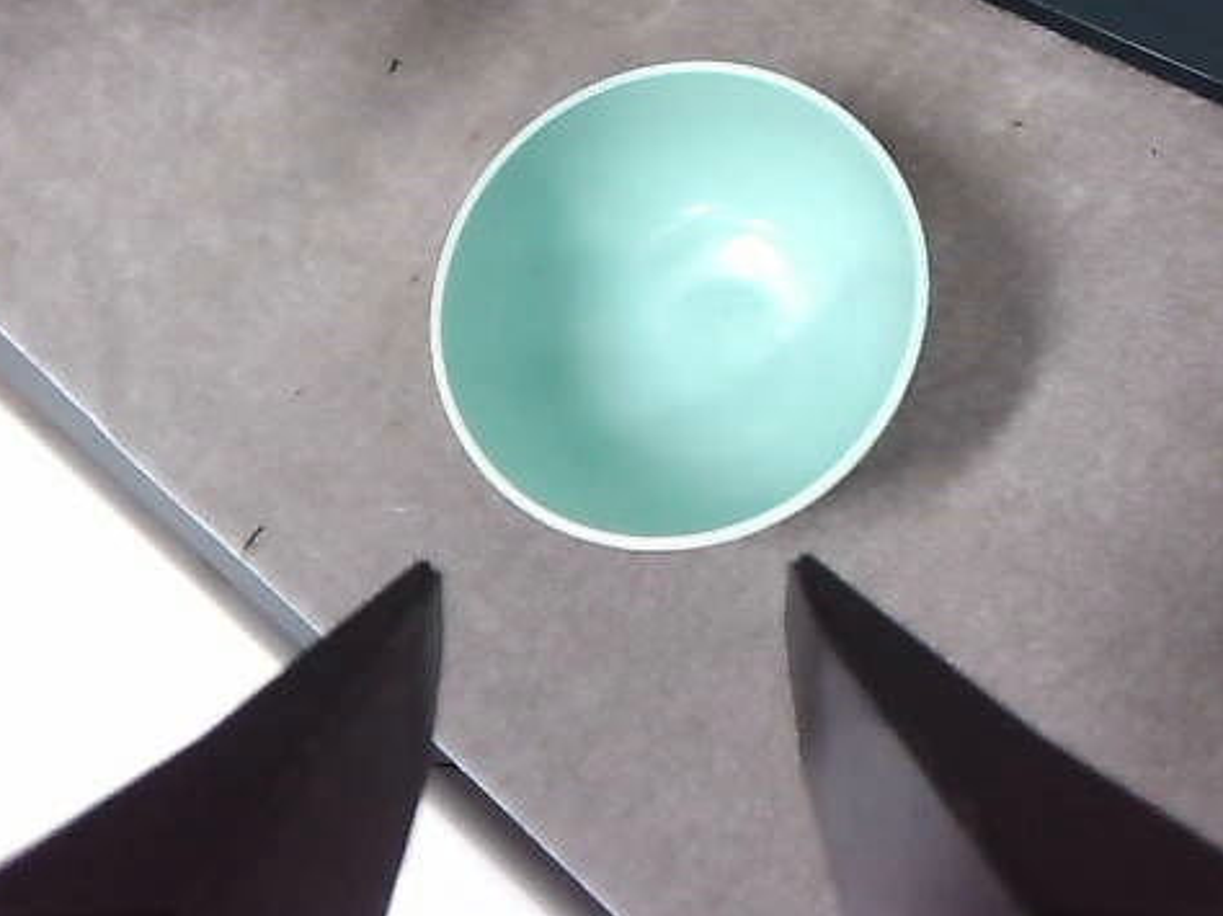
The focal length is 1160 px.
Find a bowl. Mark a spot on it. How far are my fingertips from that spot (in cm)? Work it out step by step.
Where the fingertips would meet: pixel (618, 598), depth: about 12.3 cm
Bowl: pixel (679, 305), depth: about 32.9 cm
Forward = object depth - fingertip depth = 32.9 - 12.3 = 20.6 cm
Right of the fingertips: about 1.9 cm
Down from the fingertips: about -3.4 cm
Straight-line distance = sqrt(forward^2 + right^2 + down^2) = sqrt(20.6^2 + 1.9^2 + (-3.4)^2) = 21.0 cm
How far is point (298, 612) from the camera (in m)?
0.34
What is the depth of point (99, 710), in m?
0.35
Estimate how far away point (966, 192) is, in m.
0.32
